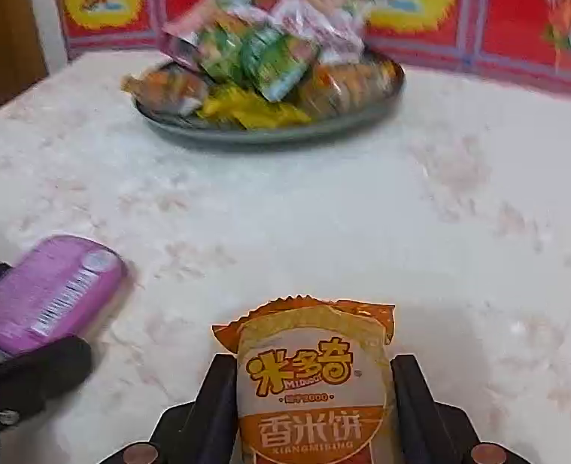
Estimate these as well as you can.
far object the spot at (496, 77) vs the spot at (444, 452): The spot at (496, 77)
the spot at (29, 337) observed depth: 5 in
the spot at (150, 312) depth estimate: 6 in
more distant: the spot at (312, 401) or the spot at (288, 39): The spot at (288, 39)
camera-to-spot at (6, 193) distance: 9 in
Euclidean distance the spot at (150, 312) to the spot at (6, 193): 6 in
